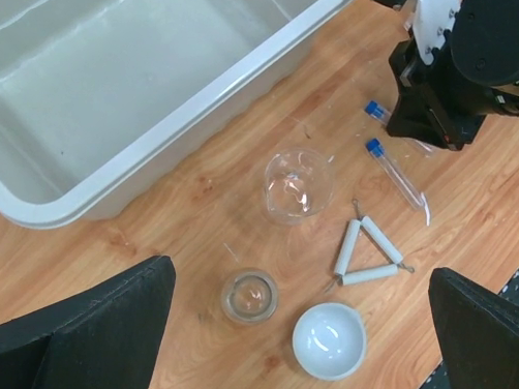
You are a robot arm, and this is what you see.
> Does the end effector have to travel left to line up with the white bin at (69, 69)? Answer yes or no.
yes
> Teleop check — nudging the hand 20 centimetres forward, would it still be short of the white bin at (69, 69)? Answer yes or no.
yes
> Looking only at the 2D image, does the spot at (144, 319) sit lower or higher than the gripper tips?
lower
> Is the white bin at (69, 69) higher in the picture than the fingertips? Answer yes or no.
yes
